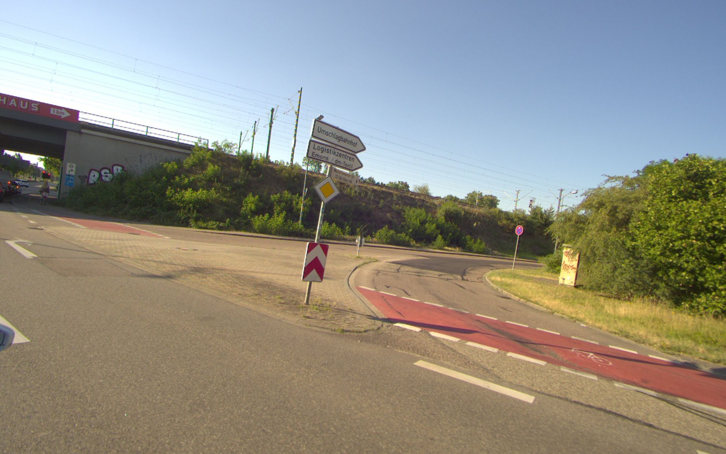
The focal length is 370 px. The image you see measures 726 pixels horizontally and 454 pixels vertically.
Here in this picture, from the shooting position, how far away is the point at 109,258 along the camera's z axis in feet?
32.2

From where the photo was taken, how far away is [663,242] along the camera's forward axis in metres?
12.8

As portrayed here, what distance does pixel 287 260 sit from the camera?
601 inches

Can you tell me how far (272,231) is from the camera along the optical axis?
2793 cm

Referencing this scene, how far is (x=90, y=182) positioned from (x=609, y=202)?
37.8 meters

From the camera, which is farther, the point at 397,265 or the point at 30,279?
the point at 397,265

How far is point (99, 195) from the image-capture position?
27.8 metres

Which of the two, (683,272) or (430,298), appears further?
(683,272)

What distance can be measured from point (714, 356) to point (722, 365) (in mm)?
407

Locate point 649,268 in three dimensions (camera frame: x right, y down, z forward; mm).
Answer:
(10229, 1079, 13391)

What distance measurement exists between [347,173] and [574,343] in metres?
5.91

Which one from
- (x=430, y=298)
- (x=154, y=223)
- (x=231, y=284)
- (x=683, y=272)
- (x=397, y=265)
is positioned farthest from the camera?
(x=154, y=223)

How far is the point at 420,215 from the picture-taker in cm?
4270

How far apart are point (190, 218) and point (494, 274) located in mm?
20689

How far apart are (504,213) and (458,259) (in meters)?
28.7

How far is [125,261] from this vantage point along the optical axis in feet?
32.3

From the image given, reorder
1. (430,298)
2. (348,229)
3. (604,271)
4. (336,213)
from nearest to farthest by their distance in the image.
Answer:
(430,298) → (604,271) → (348,229) → (336,213)

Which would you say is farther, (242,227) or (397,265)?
(242,227)

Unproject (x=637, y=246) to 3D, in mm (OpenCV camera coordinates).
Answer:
(10258, 330, 14014)

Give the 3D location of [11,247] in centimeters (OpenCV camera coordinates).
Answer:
(-891, 25, 941)

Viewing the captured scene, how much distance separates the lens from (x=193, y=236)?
2067 centimetres

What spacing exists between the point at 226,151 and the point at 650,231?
33.8 m

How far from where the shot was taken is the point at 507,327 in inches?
331
